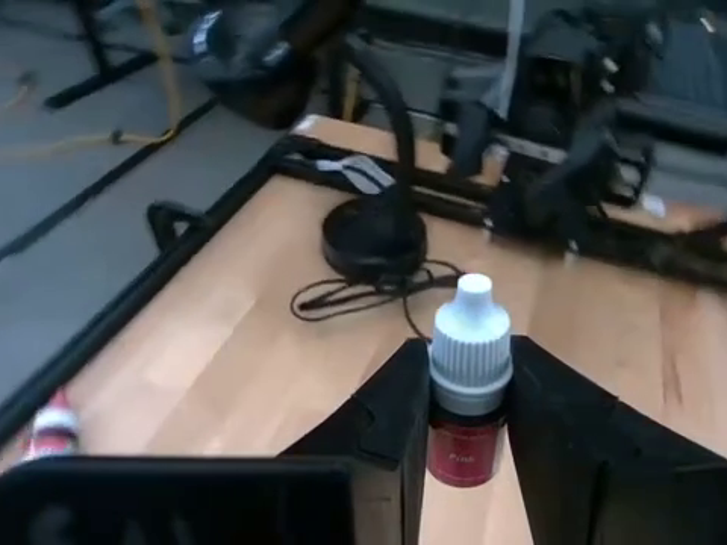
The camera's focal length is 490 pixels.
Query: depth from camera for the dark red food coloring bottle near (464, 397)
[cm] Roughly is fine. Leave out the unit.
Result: 9
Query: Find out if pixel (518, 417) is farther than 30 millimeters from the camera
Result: yes
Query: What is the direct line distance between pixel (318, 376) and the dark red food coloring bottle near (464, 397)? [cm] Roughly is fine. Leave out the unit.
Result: 39
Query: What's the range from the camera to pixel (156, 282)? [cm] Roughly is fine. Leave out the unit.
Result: 54
